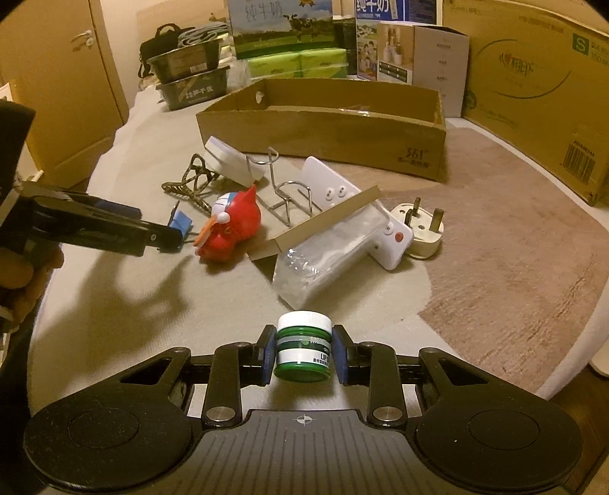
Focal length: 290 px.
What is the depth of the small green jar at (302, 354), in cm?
13.3
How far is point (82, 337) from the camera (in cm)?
19.4
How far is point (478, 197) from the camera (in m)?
0.279
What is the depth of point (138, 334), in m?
0.196
